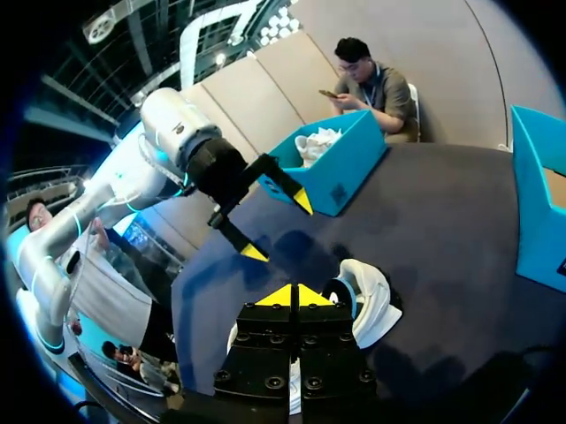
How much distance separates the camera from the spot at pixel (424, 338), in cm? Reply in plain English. Relative to the camera, the spot at pixel (424, 338) sits at a depth of 16.3 centimetres.
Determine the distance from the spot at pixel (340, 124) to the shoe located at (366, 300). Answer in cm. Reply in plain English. The Euclidean distance from the spot at pixel (340, 124) to the shoe located at (366, 300) measures 56.0 centimetres.
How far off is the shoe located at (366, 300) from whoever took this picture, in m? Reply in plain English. The estimated depth of the shoe located at (366, 300) from the camera is 0.172 metres.
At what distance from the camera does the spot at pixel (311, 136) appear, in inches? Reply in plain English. The estimated depth of the spot at pixel (311, 136) from the camera is 23.4 inches.
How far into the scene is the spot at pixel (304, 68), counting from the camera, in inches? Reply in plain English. The spot at pixel (304, 68) is at a depth of 74.6 inches.
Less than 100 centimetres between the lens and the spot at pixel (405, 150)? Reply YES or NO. YES
